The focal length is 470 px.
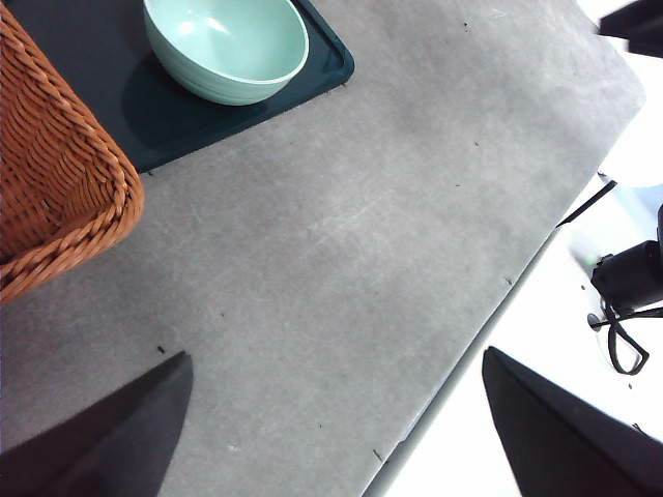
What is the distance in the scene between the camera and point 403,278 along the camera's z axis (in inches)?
15.50

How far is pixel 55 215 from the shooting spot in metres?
0.28

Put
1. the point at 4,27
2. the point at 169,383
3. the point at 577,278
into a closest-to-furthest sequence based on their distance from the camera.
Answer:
1. the point at 169,383
2. the point at 4,27
3. the point at 577,278

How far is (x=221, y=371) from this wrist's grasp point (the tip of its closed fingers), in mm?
194

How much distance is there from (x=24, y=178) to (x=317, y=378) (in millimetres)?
219

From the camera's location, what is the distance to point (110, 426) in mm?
86

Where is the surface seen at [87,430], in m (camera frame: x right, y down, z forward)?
(-0.045, 0.032, 0.084)

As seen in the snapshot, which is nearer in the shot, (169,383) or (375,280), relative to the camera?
(169,383)

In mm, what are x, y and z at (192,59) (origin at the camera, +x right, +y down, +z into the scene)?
(-96, -124, 309)

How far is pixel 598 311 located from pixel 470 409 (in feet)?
0.71

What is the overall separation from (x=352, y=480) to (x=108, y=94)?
12.25 inches

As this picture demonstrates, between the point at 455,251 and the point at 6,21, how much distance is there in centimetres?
36.4

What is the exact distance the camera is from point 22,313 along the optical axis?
0.26 metres

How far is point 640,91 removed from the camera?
0.80 m

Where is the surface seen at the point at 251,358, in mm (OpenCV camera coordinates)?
(-57, 72, 307)

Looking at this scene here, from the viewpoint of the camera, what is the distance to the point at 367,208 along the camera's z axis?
0.41 m

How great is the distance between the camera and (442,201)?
0.46 m

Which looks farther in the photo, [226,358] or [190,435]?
[226,358]

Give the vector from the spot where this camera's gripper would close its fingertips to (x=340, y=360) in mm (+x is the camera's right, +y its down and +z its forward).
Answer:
(0, 50, 213)

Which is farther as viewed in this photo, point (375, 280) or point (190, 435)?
point (375, 280)

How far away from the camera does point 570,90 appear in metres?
0.68

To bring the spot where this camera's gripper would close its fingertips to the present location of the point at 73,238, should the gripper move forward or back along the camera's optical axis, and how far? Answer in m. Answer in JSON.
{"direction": "forward", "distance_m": 0.104}

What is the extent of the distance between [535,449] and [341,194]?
31.8 cm

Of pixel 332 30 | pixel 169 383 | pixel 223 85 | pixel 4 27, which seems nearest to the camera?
pixel 169 383

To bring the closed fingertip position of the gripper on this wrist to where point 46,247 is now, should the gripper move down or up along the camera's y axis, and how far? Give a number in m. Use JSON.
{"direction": "up", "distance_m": 0.030}

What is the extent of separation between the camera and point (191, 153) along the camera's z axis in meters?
0.35

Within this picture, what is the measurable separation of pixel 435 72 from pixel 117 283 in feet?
1.35
